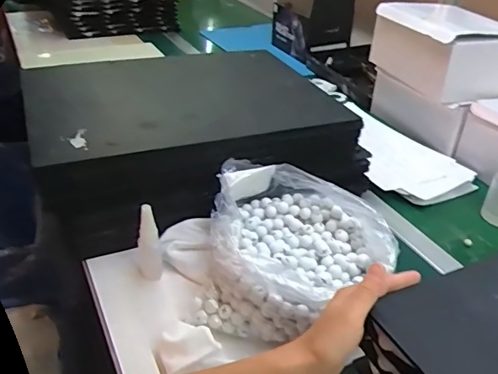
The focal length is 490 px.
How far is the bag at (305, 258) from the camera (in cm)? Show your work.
Opposite edges: (209, 233), (396, 266)
Physical size ≈ 23.6 cm
Size in pixels = √((396 - 209)² + (266 - 233)²) = 190 px
Distance = focal length × physical size / size in pixels = 490 × 23.6 / 190 = 60.9 cm
